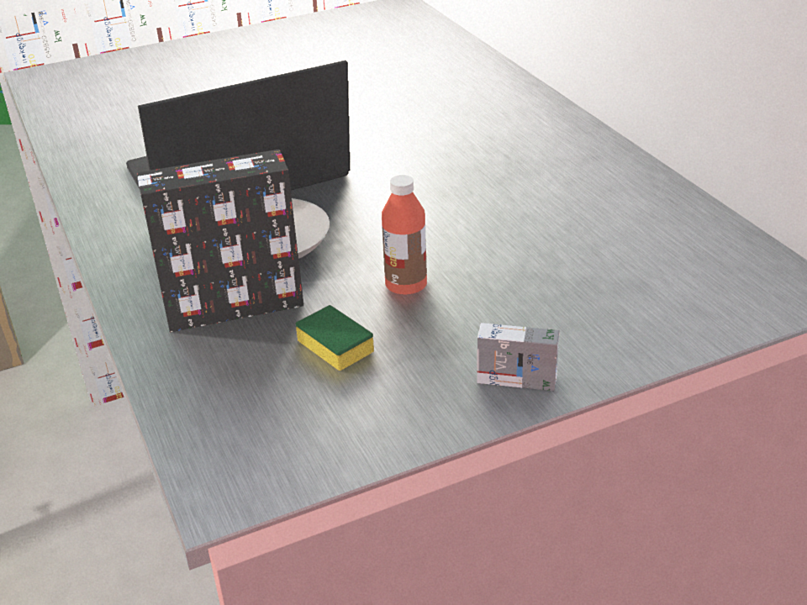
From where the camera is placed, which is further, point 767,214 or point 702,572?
point 767,214

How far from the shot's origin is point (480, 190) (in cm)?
158.7

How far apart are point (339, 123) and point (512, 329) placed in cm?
54.0

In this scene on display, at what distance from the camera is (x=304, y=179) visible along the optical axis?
1.605m

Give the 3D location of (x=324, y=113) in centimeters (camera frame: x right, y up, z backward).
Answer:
(-11.9, 28.3, -154.5)

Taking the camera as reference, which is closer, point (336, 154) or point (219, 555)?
point (219, 555)

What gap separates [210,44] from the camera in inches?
83.61

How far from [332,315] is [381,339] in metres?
0.067

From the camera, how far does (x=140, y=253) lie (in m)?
1.475

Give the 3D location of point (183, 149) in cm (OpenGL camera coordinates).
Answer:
(-31.4, 21.8, -147.6)

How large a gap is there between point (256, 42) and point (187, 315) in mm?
981

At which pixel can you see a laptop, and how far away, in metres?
(256, 124), 1.505 metres

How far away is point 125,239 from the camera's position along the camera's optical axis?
1507mm

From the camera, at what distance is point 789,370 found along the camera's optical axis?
80.1 cm

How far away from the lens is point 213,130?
147.8 centimetres

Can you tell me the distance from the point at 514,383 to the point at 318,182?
22.42 inches

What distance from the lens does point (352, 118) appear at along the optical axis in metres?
1.810

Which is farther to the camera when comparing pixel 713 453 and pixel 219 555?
pixel 713 453
